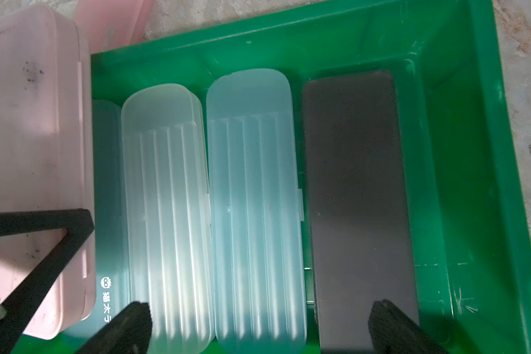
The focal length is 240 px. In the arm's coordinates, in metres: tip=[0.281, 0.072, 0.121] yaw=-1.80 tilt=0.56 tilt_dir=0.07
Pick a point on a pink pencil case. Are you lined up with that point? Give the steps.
Pink pencil case: at (30, 61)
Spot straight below the gripper: (275, 255)
Gap right in the image ≈ -0.145 m
Gap up in the image ≈ 0.121 m
Image right, in the arm's axes = (cos(yaw), sin(yaw)) = (cos(-1.80), sin(-1.80)) = (-0.227, -0.974)
Image up, in the arm's axes = (-sin(yaw), cos(yaw)) = (0.974, -0.227)
Move = gap right · image right + gap up · image up = -0.145 · (-0.227, -0.974) + 0.121 · (0.974, -0.227) = (0.151, 0.114) m
New position = tip + move = (0.281, 0.072) + (0.151, 0.114) = (0.432, 0.186) m
Length of the move = √(0.151² + 0.114²) = 0.189 m
Lined up (within 0.02 m)? 0.189 ≥ 0.02, so no
